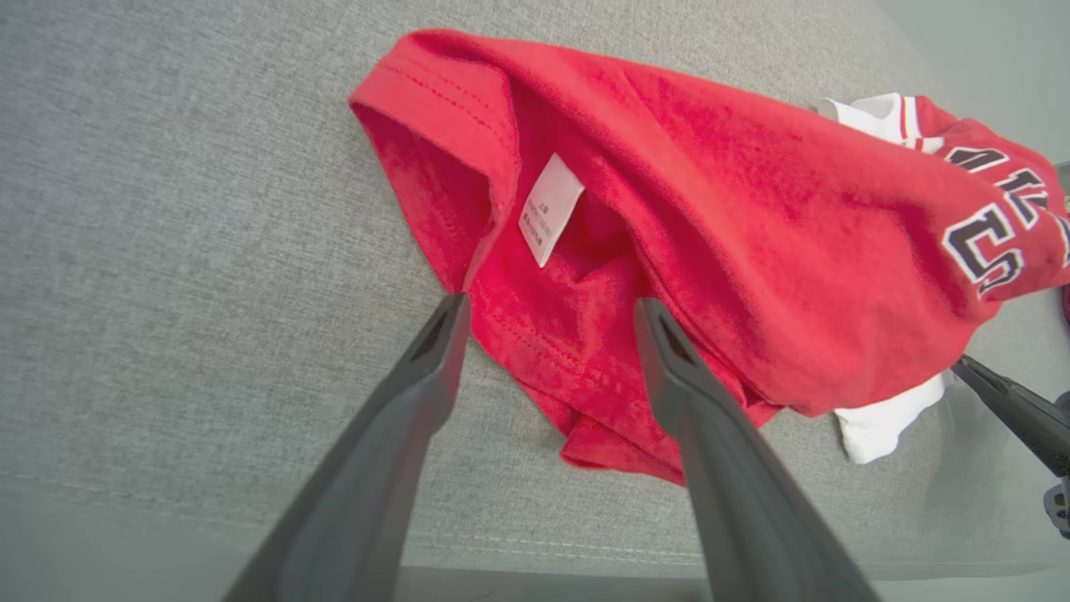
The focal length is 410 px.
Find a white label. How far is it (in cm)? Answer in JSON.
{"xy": [547, 210], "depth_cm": 12.8}
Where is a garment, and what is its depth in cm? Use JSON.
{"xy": [710, 210], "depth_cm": 11.7}
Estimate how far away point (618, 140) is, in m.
0.11
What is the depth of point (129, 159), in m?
0.11
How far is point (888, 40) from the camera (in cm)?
31.3
